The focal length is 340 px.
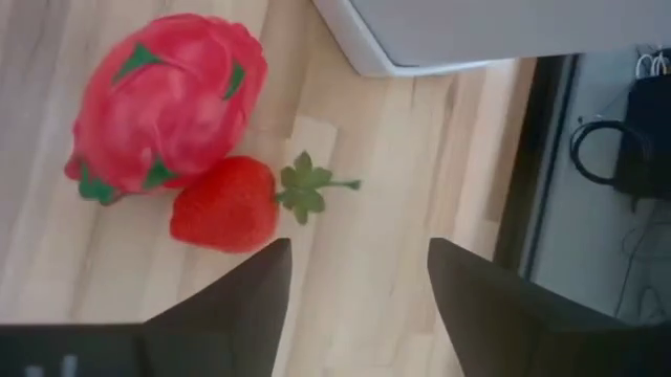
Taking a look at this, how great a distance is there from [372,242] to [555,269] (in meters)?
0.153

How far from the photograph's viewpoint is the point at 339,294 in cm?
17.9

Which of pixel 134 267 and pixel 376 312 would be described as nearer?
pixel 134 267

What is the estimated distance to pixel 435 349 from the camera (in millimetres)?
212

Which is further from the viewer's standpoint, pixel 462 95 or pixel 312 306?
pixel 462 95

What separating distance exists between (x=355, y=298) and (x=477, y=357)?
10.8cm

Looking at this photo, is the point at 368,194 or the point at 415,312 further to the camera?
the point at 415,312

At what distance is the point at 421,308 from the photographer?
0.670 feet

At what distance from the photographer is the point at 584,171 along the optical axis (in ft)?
0.807

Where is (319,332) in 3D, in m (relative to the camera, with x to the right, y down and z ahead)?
(-0.007, 0.074, 0.176)

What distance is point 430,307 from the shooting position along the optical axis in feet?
0.679

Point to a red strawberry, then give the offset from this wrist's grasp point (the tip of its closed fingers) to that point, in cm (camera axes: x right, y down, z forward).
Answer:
(226,216), offset (-4.9, -0.9, 1.4)

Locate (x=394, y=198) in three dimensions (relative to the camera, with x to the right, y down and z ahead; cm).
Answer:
(3.4, 0.5, 18.9)

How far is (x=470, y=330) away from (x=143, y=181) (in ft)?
0.334

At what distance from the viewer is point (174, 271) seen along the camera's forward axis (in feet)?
0.471

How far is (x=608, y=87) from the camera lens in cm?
24.0

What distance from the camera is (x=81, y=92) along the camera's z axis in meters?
0.125

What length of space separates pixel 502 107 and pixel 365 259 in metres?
0.135
